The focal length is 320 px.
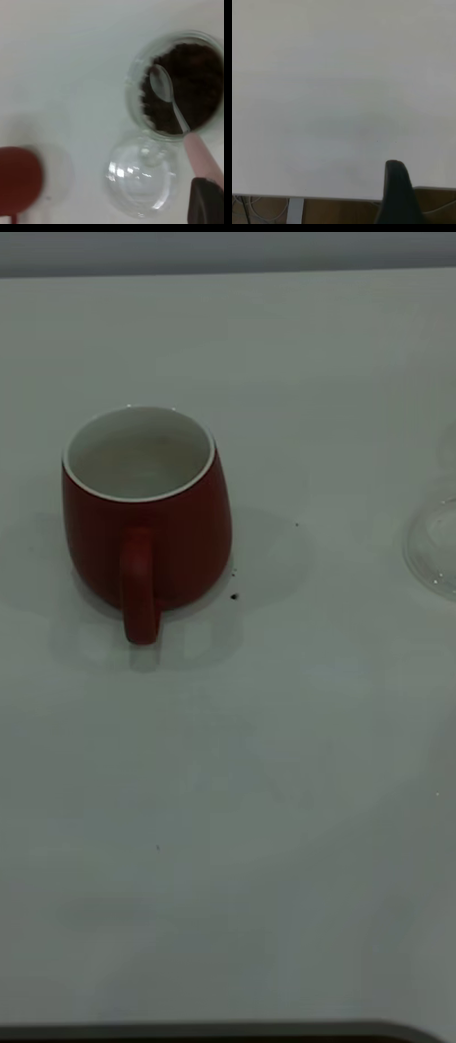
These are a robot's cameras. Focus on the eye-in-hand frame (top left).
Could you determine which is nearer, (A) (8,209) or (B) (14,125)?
(A) (8,209)

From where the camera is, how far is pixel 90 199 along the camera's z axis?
0.383 metres

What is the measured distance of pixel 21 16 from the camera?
1.611ft

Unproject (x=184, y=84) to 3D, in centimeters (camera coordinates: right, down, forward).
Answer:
(5.8, -2.2, 25.9)

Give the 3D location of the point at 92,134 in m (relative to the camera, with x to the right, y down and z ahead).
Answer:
(-0.024, 0.028, 0.389)

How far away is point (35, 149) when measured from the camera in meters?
0.444

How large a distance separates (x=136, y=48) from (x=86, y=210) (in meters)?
0.203

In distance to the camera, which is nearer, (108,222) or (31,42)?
(108,222)

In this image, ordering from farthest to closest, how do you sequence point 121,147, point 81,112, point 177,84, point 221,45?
point 81,112, point 121,147, point 221,45, point 177,84

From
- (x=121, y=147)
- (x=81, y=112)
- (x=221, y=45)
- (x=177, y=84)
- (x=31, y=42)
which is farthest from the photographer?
(x=31, y=42)

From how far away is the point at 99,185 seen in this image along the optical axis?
37.7 centimetres

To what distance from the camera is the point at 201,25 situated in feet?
1.061

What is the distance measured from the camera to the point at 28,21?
1.575 ft

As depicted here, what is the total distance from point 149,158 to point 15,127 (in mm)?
229

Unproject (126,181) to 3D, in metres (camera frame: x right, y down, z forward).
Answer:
(0.016, 0.078, 0.356)

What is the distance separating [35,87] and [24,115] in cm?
4.5

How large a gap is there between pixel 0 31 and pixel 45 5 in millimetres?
105

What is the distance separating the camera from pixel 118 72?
375mm

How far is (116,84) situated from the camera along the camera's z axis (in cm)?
37.6

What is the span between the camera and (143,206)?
0.343m

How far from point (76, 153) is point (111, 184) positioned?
0.211 feet

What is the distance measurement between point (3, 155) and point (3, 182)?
37 millimetres

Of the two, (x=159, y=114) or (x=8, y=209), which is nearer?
(x=159, y=114)
